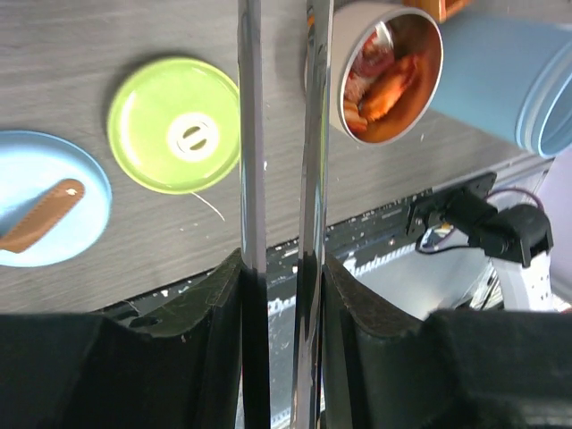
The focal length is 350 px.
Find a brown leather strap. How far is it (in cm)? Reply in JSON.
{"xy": [66, 194], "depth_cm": 25.5}
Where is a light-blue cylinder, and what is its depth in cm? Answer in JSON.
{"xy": [505, 85], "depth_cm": 30.5}
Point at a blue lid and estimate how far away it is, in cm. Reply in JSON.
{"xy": [37, 160], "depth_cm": 23.9}
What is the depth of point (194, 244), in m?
0.376
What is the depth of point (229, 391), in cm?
9.6
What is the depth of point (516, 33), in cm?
31.2
